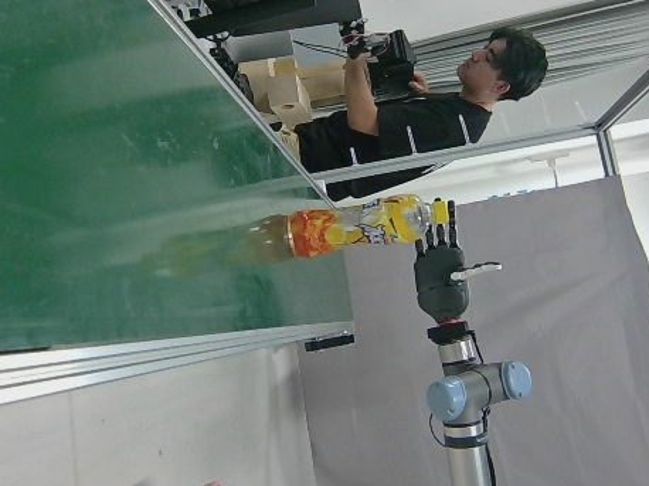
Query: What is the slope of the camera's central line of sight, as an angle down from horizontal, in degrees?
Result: 7
